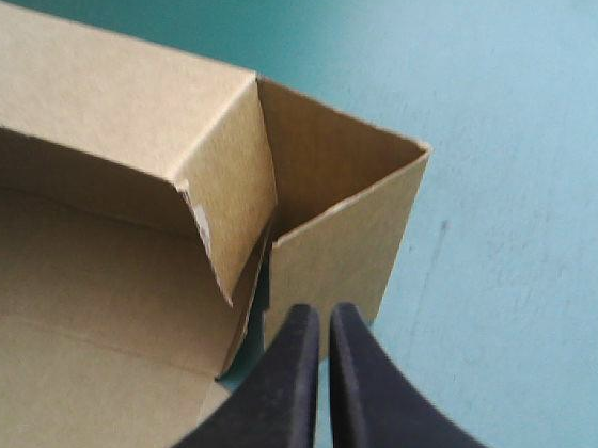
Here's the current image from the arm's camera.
- camera range to the spot at pixel [487, 393]: 0.388m
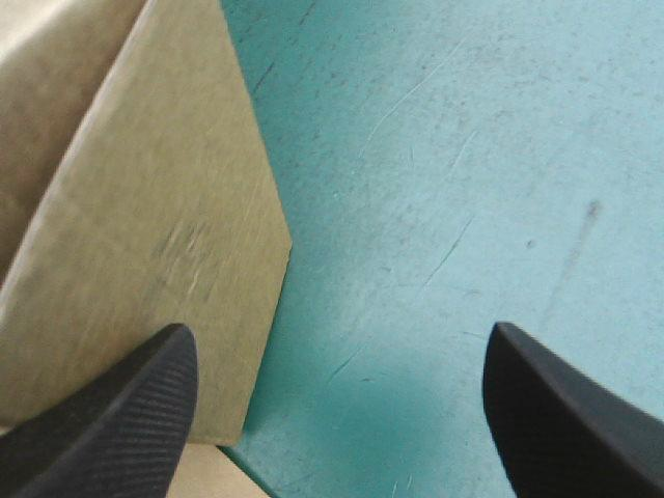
- camera range to the spot at pixel [97, 352]: 0.098m
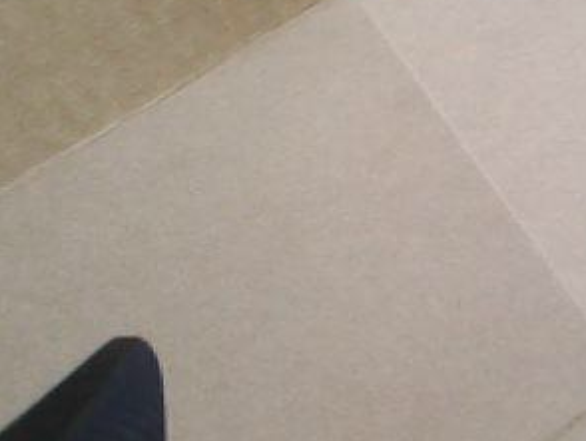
- camera range to the spot at pixel [563, 80]: 0.377m
